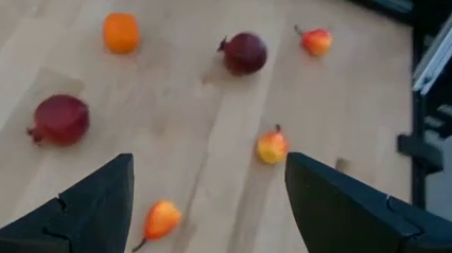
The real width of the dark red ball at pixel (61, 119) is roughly 5 cm.
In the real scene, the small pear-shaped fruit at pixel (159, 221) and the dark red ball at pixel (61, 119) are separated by 12 cm, point to point.
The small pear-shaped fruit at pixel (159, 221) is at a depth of 29 cm.
